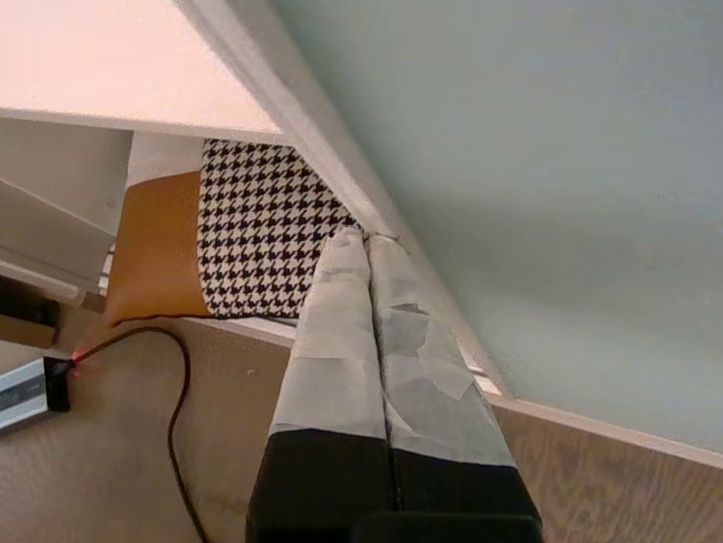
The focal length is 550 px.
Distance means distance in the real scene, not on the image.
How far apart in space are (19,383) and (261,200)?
25.09 inches

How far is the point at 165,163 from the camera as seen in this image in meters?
0.816

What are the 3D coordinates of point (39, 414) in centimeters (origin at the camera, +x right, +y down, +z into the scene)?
(-59.8, 26.6, 94.9)

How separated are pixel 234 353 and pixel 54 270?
340 mm

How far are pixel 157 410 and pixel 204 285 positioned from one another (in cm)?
31.5

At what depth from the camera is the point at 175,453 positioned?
0.902 meters

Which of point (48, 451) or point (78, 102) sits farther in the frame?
point (48, 451)

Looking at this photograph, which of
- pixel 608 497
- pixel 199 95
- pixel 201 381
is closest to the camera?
pixel 199 95

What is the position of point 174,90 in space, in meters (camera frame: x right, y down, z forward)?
(-0.137, -0.132, 0.386)

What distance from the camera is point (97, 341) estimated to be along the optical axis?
1.015 meters

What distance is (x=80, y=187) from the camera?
867 millimetres

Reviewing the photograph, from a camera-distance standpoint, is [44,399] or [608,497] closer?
[608,497]

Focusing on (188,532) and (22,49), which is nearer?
(22,49)

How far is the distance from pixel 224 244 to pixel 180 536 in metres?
0.495

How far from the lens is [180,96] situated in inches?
15.05

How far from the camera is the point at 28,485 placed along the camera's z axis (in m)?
0.967

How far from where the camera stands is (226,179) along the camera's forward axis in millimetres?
769

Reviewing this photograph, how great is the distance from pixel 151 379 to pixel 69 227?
11.95 inches

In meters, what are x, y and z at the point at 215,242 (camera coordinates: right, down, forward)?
(-0.207, -0.041, 0.756)

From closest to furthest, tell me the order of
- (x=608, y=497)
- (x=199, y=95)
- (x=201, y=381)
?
(x=199, y=95) < (x=608, y=497) < (x=201, y=381)

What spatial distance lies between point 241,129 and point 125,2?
0.598 ft

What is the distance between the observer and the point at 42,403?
0.944 m

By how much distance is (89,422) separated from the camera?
0.966 meters
